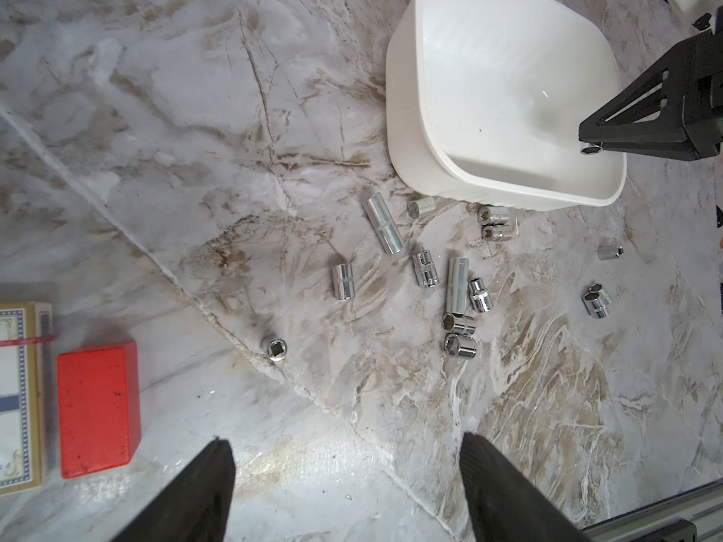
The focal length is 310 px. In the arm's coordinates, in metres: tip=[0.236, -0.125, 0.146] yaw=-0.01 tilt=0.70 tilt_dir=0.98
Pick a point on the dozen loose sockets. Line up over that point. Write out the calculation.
Dozen loose sockets: pixel (455, 287)
Spot straight below the gripper: (268, 374)
Offset right in the image ≈ 0.159 m
Offset up in the image ≈ 0.061 m
Image right, in the arm's axes = (cos(yaw), sin(yaw)) = (cos(-0.01), sin(-0.01)) = (1.000, -0.010)
Image up, in the arm's axes = (-sin(yaw), cos(yaw)) = (0.010, 1.000)
Move = offset right × image right + offset up × image up = 0.159 × (1.000, -0.010) + 0.061 × (0.010, 1.000) = (0.160, 0.059) m
New position = tip + move = (0.236, -0.125) + (0.160, 0.059) = (0.396, -0.066) m
Distance to move = √(0.160² + 0.059²) = 0.171 m
Lined up already (within 0.02 m)? 0.171 ≥ 0.02, so no
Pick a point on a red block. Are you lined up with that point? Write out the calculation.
Red block: pixel (97, 407)
Spot straight below the gripper: (268, 374)
Offset right in the image ≈ -0.090 m
Offset up in the image ≈ -0.004 m
Image right, in the arm's axes = (cos(yaw), sin(yaw)) = (cos(-0.01), sin(-0.01)) = (1.000, -0.010)
Image up, in the arm's axes = (-sin(yaw), cos(yaw)) = (0.010, 1.000)
Move = offset right × image right + offset up × image up = -0.090 × (1.000, -0.010) + (-0.004) × (0.010, 1.000) = (-0.090, -0.003) m
New position = tip + move = (0.236, -0.125) + (-0.090, -0.003) = (0.146, -0.128) m
Distance to move = √((-0.090)² + (-0.003)²) = 0.090 m
Lined up (within 0.02 m)? 0.090 ≥ 0.02, so no
